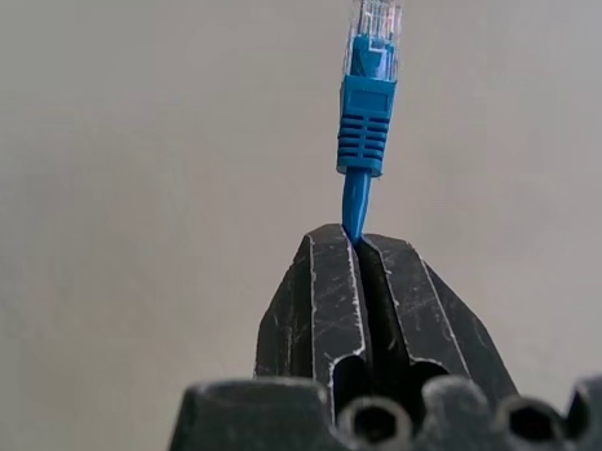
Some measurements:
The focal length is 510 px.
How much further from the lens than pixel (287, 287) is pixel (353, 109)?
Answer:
approx. 2.7 cm
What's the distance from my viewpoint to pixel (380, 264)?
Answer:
approx. 8.2 cm
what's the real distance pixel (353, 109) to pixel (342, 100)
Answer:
approx. 0.3 cm
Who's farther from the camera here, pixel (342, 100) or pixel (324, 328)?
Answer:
pixel (342, 100)
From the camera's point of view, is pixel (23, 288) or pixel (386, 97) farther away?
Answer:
pixel (23, 288)
